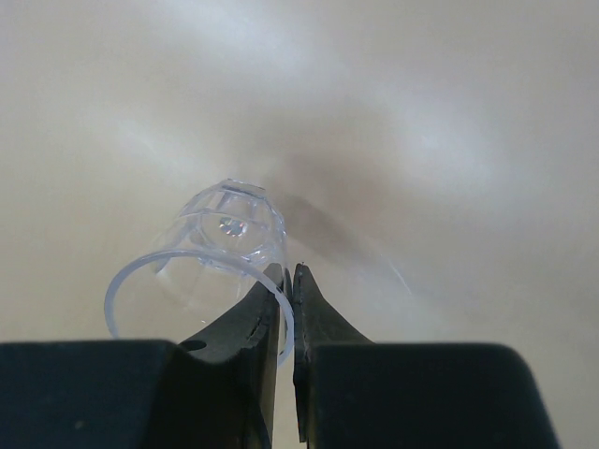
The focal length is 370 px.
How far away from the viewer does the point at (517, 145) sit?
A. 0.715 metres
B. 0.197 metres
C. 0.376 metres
B.
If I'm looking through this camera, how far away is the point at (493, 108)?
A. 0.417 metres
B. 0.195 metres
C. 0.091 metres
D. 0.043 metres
B.
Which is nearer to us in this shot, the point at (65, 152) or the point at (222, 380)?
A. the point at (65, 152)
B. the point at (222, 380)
B.
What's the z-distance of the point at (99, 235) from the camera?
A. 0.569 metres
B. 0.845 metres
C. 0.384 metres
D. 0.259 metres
D.
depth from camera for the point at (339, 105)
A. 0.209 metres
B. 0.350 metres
A.
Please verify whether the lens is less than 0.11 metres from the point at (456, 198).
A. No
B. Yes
A.
